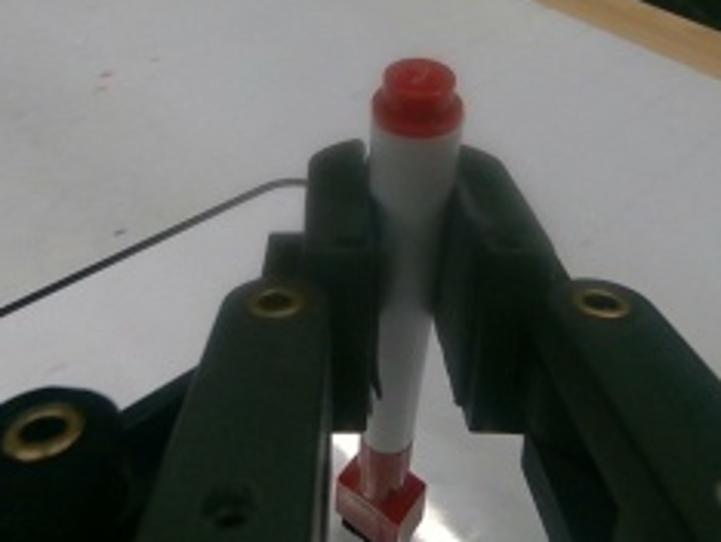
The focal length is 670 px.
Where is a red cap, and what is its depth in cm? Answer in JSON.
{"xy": [414, 100], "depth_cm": 8.1}
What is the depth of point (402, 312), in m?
0.10
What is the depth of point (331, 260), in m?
0.08
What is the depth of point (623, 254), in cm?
23.1
